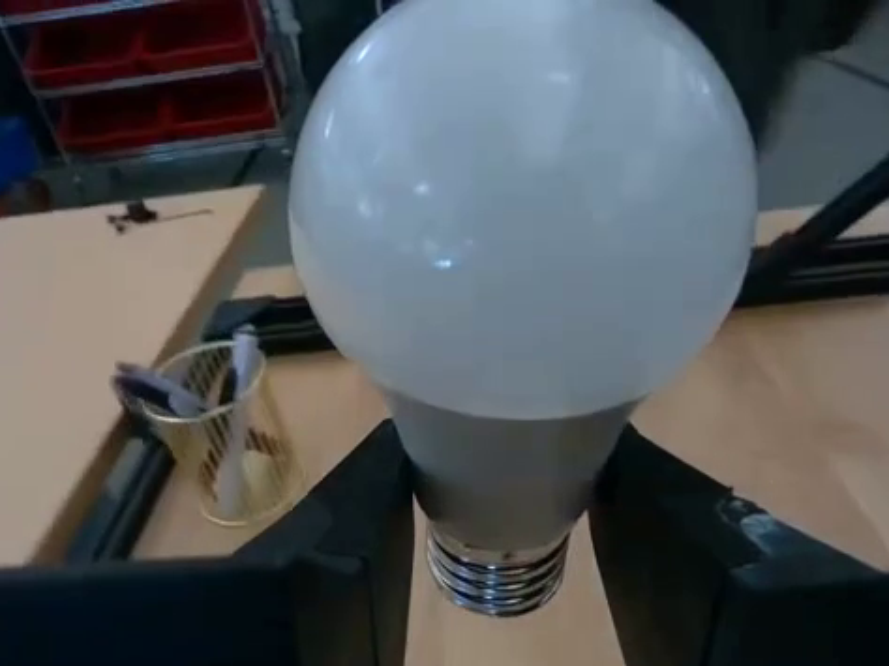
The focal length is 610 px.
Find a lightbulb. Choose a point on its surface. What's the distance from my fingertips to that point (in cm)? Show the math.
Where the fingertips would meet: pixel (503, 449), depth ≈ 11.0 cm
Lightbulb: pixel (524, 199), depth ≈ 5.8 cm
Ahead = object depth - fingertip depth = 5.8 - 11.0 = -5.2 cm
Right of the fingertips ≈ -0.3 cm
Down from the fingertips ≈ -3.3 cm
Total distance = sqrt(ahead^2 + right^2 + down^2) = sqrt((-5.2)^2 + (-0.3)^2 + (-3.3)^2) = 6.2 cm
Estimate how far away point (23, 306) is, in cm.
72.0
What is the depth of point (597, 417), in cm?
6.9
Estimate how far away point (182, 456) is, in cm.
39.5
